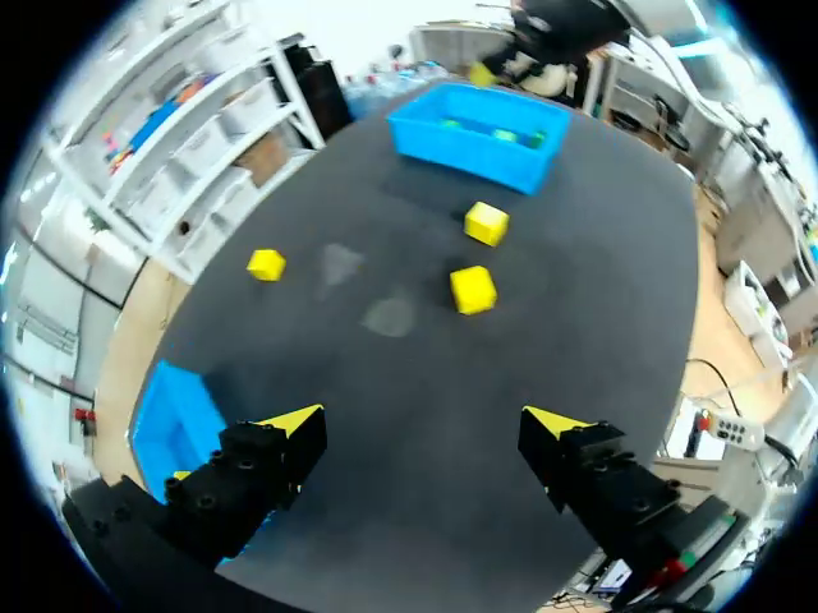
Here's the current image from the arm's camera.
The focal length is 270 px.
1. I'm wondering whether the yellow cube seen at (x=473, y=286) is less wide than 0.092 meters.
Yep.
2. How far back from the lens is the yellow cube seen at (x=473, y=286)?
9.5 inches.
